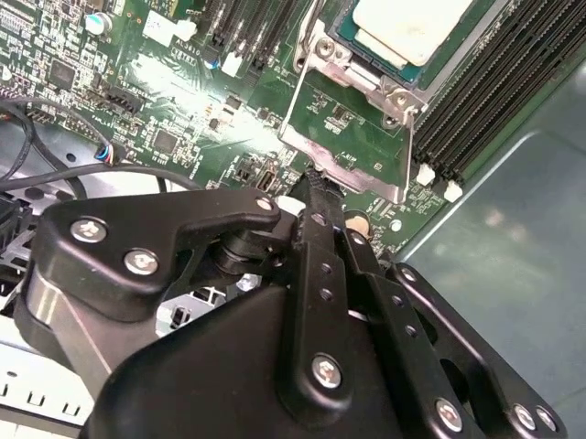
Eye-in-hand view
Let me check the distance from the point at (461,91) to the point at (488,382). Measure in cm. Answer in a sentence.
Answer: A straight line from the point at (461,91) to the point at (488,382) would be 14.7 cm long.
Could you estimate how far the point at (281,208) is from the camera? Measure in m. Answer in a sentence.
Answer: Seen from the camera, the point at (281,208) lies at a depth of 0.132 m.
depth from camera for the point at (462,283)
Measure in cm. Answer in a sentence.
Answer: The z-distance from the camera to the point at (462,283) is 18.7 cm.
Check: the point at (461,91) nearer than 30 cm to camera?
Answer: yes
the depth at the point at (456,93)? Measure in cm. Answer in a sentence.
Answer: In camera coordinates, the point at (456,93) has a depth of 18.4 cm.
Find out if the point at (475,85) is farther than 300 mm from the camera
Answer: no
